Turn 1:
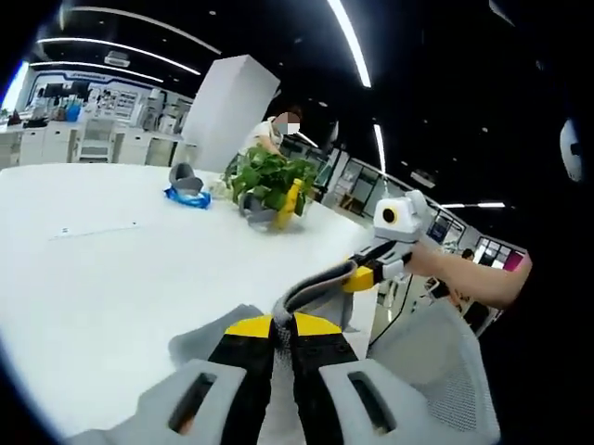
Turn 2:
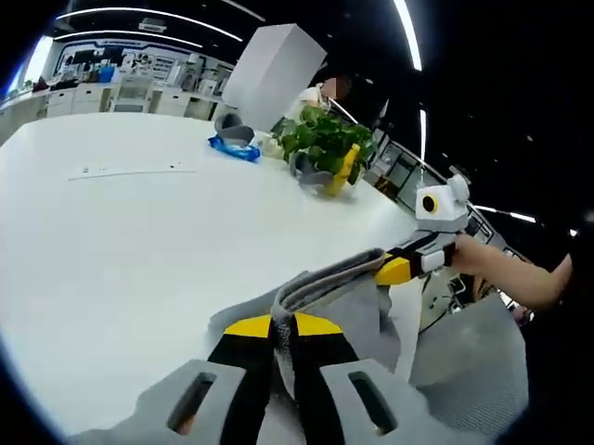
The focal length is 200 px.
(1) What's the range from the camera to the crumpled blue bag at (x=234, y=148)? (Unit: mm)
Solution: 565 millimetres
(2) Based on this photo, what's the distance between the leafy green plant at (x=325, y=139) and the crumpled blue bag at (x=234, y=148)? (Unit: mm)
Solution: 306 millimetres
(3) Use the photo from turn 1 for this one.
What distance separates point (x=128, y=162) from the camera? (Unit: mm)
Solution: 1778 millimetres
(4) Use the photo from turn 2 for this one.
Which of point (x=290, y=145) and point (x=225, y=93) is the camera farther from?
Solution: Point (x=225, y=93)
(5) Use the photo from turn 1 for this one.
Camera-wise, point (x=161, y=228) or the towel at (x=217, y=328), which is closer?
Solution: The towel at (x=217, y=328)
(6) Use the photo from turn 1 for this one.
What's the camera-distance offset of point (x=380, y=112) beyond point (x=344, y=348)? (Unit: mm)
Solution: 2953 millimetres
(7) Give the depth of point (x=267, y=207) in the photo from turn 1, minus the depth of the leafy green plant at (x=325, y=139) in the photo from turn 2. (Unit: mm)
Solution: 113 millimetres
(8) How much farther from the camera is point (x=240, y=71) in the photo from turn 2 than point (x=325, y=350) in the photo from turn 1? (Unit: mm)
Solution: 2605 millimetres
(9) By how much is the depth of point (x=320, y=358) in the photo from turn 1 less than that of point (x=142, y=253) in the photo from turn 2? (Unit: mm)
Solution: 118 millimetres
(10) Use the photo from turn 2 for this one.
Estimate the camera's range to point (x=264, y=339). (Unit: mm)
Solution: 78 millimetres
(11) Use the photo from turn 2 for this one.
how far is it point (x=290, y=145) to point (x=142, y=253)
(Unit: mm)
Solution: 609 millimetres
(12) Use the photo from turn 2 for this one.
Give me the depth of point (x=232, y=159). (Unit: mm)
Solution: 545 millimetres
